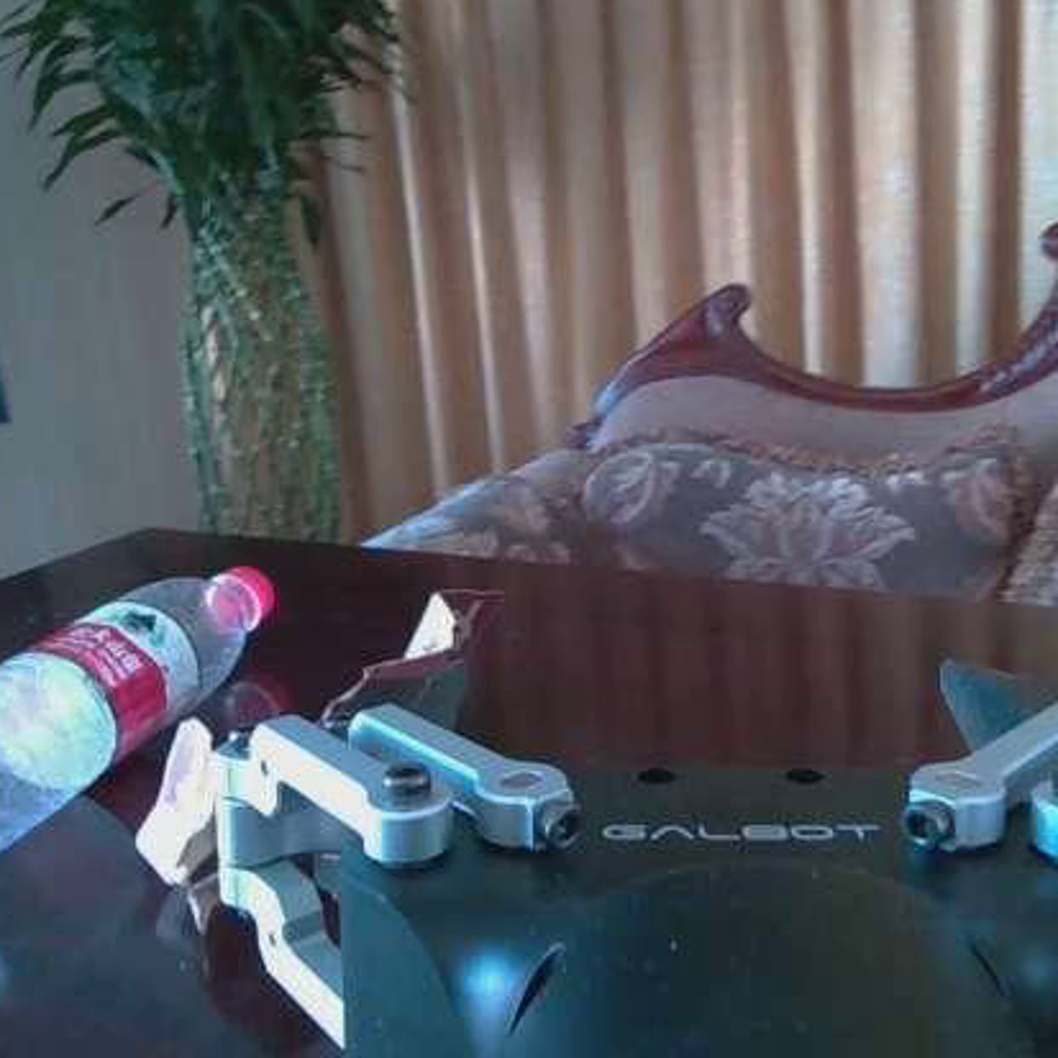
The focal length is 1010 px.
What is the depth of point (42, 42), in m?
1.84
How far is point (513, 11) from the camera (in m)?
2.40
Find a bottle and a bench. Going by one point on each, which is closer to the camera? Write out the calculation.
Bottle: at (57, 716), depth ≈ 38.6 cm
Bench: at (874, 675), depth ≈ 46.9 cm
Comparison: 38.6 < 46.9
Closer to the camera: bottle
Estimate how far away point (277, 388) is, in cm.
206.8
